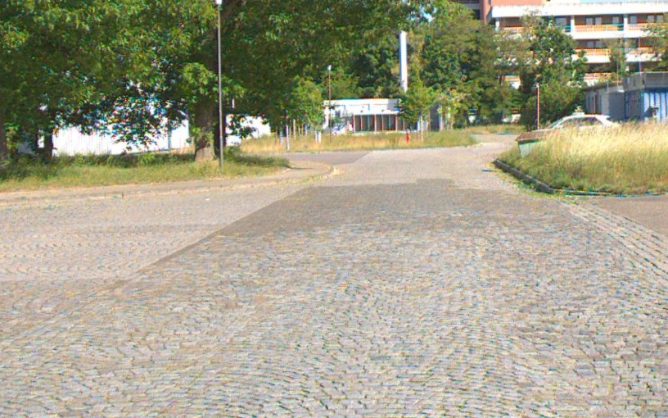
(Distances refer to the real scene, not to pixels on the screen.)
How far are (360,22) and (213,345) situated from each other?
36.5 m

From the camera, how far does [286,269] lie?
14197mm

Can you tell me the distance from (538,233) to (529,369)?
10.0 meters

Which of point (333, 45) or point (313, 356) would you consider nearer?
point (313, 356)

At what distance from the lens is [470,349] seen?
8981 mm

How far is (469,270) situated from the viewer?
13.8 meters

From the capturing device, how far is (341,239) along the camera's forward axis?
18116 millimetres

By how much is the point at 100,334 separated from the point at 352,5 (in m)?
35.9

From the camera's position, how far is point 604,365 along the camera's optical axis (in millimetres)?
8455

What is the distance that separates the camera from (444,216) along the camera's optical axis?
21.9 meters

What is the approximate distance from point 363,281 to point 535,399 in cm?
564

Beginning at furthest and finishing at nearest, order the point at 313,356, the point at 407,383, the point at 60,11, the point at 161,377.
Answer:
the point at 60,11, the point at 313,356, the point at 161,377, the point at 407,383

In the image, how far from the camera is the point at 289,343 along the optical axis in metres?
9.47

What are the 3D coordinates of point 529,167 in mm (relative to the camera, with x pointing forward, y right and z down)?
(38138, 5663, -1134)

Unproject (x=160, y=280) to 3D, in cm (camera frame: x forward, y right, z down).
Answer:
(1345, -173, 68)

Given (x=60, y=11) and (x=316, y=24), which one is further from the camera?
(x=316, y=24)

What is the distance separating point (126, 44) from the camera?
31.1 meters

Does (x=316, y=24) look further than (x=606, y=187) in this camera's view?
Yes

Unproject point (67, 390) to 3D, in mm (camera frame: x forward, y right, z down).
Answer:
(8054, -1572, 1020)

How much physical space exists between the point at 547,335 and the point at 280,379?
238cm

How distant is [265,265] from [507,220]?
7.27 meters

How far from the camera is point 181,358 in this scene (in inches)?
356

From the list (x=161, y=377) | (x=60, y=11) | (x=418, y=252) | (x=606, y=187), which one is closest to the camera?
(x=161, y=377)
